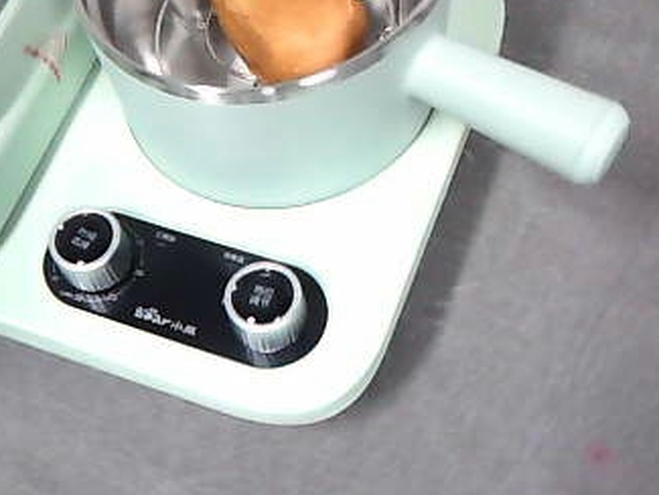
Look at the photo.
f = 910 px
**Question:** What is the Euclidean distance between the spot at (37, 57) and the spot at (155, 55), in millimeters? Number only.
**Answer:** 58

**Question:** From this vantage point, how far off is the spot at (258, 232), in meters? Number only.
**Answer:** 0.415

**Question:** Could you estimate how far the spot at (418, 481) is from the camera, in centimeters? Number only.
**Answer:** 41.2

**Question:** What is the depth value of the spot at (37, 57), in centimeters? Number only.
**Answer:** 42.7

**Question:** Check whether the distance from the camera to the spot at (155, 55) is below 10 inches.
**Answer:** No.

